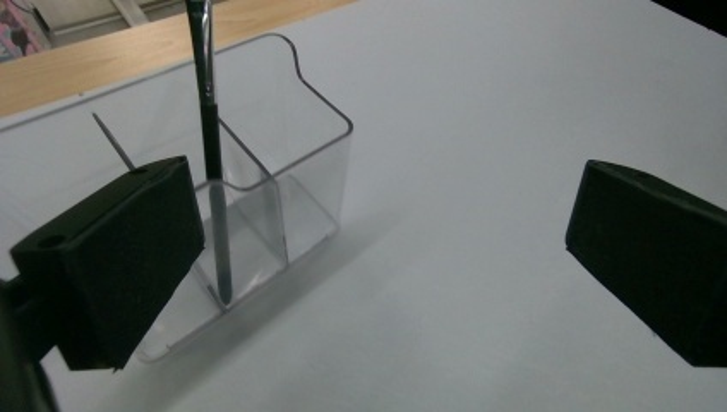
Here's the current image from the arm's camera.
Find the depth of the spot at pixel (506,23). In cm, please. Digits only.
39.8
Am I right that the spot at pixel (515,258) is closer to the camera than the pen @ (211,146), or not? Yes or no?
no
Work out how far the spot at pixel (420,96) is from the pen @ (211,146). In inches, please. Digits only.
7.9
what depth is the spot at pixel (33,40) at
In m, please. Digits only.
1.162
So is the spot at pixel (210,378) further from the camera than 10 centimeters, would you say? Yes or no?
yes
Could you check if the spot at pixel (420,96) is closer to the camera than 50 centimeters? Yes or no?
yes
